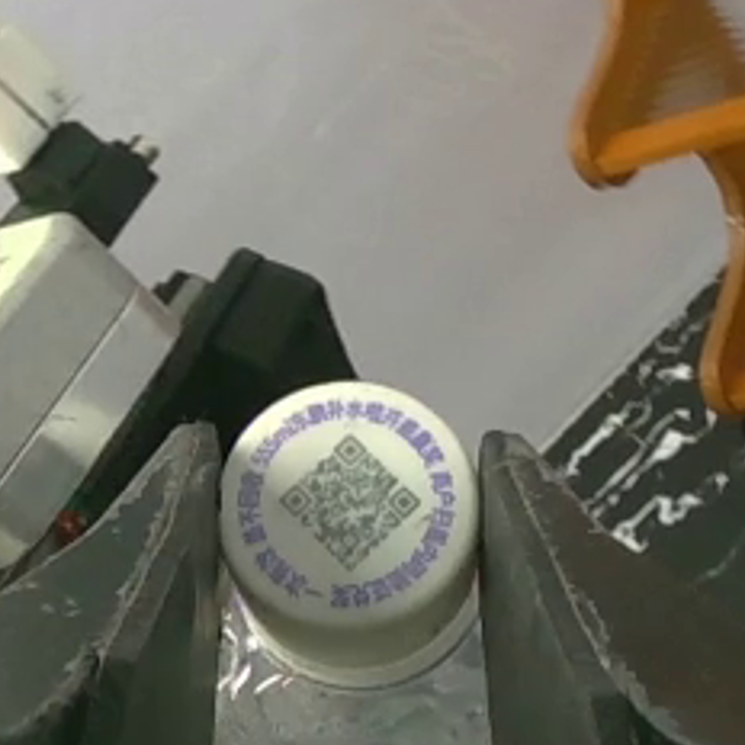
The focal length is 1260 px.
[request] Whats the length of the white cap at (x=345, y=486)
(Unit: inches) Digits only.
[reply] 1.3
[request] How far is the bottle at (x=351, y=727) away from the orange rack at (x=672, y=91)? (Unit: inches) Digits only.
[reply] 19.4
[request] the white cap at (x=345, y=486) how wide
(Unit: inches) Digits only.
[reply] 0.9
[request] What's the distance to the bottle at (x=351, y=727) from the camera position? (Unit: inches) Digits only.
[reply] 5.8
